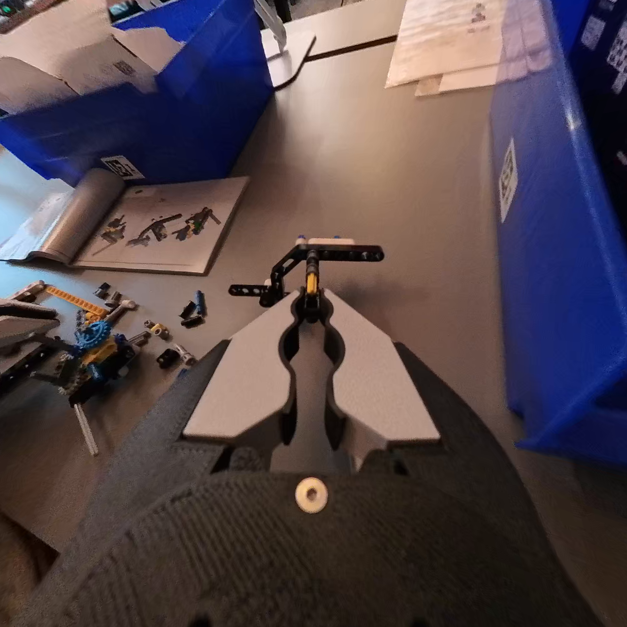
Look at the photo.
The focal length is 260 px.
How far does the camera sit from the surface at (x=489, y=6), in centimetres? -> 32 centimetres
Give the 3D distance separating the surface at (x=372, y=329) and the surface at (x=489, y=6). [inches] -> 19 inches
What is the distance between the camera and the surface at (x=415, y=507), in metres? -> 0.05 metres
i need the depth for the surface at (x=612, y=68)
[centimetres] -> 14 centimetres
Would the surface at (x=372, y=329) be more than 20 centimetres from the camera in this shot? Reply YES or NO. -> NO
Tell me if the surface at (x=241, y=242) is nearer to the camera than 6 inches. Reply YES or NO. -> NO
